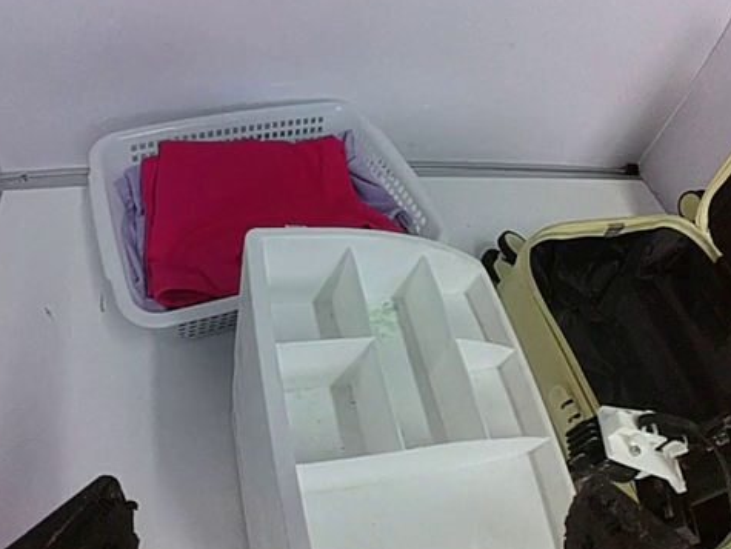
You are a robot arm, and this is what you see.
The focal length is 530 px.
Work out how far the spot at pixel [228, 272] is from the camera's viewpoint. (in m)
Approx. 0.478 metres
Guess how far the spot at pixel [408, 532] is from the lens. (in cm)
Approx. 25.6 centimetres
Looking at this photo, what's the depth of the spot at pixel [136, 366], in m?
Approx. 0.483 metres
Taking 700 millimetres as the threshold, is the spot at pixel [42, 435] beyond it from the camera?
No
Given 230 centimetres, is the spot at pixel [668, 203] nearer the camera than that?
Yes
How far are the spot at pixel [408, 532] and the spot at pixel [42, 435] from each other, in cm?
Approx. 36.0 centimetres
